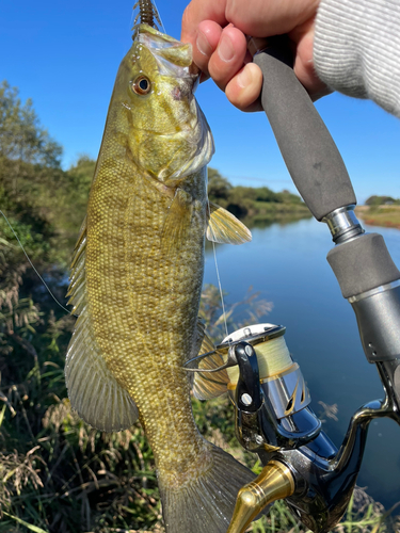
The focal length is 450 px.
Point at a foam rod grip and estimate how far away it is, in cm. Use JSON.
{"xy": [302, 133], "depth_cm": 29.2}
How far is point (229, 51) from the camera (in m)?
0.348
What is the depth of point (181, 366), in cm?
35.2
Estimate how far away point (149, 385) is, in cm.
34.8
